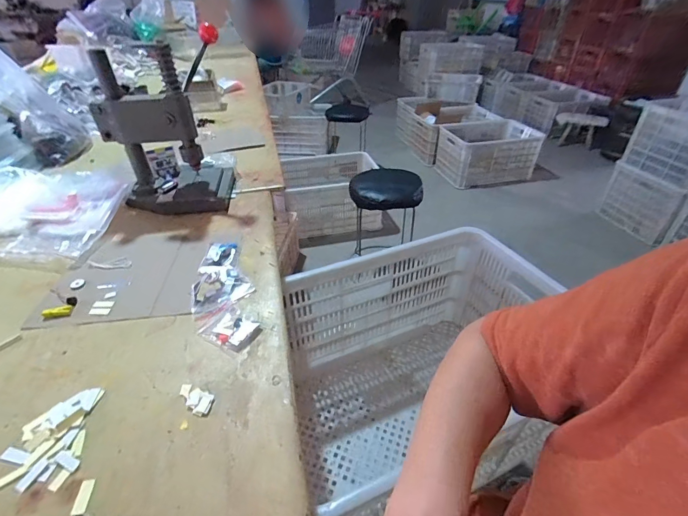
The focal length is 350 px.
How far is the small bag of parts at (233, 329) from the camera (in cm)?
47.8
